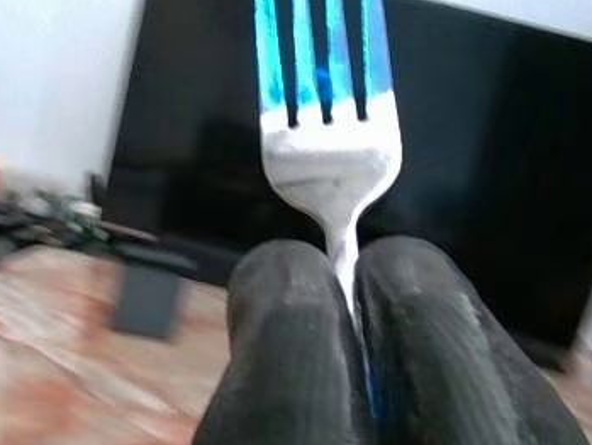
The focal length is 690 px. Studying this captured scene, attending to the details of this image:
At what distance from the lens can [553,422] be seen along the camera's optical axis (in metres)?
0.064

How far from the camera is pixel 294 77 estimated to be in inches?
5.43

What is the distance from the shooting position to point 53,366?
1.713ft

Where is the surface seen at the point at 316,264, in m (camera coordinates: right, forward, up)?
(0.002, 0.088, -0.006)

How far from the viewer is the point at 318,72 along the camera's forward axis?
12.3cm

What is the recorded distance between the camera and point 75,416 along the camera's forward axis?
1.490 feet

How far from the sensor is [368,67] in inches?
4.94

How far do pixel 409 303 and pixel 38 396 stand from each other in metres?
0.454

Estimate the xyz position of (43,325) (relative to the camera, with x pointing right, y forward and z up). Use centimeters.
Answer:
(-23.4, 60.4, -9.4)

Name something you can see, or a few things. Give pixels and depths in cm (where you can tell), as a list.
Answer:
- fork [328,95]: 12.1 cm
- large black television [497,146]

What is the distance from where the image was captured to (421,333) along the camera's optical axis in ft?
0.232

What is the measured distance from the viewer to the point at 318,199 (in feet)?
0.375
